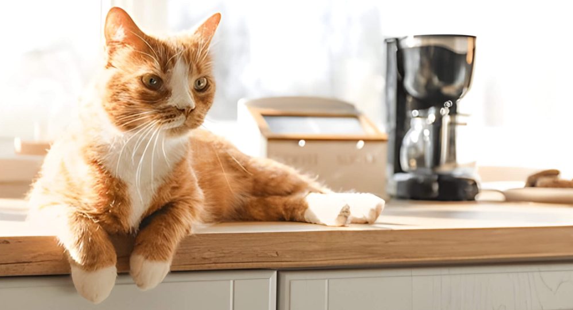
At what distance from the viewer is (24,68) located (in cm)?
147

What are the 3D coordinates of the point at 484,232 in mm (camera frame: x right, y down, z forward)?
(292, 114, 1020)

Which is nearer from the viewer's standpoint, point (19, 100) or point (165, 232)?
point (165, 232)

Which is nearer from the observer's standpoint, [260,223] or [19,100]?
[260,223]

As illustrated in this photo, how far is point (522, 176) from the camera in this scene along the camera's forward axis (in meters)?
1.63

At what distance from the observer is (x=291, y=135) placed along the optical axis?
1.44 meters

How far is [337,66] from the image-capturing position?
5.65 feet

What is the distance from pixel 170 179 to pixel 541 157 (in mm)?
1201

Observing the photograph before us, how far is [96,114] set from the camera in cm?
90

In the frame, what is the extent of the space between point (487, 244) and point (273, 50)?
0.82 meters

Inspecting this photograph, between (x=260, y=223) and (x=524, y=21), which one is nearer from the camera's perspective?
(x=260, y=223)

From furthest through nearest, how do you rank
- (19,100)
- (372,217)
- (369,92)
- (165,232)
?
(369,92)
(19,100)
(372,217)
(165,232)

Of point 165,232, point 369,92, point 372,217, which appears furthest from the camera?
point 369,92

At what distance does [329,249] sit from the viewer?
0.96 m

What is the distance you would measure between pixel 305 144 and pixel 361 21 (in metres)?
0.45

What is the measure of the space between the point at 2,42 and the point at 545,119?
1356mm

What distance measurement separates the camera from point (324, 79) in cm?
171

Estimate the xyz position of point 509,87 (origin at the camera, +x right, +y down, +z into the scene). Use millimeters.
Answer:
(588, -177, 1825)

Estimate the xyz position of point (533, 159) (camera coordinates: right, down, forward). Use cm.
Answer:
(65, 1, 181)

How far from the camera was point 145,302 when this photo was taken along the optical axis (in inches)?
35.3

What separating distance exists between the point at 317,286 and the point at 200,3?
86cm

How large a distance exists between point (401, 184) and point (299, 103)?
295 mm

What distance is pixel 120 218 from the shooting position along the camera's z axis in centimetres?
89
